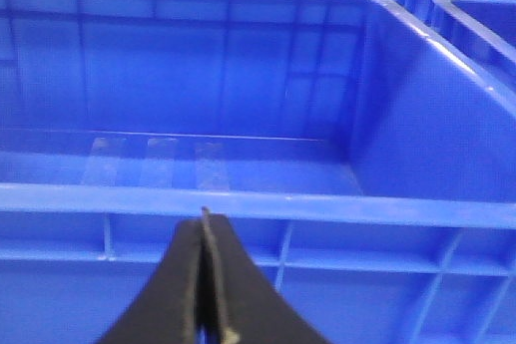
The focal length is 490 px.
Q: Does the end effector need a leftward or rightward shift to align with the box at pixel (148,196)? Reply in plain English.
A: My answer: left.
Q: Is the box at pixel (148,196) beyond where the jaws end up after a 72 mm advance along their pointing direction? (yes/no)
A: no
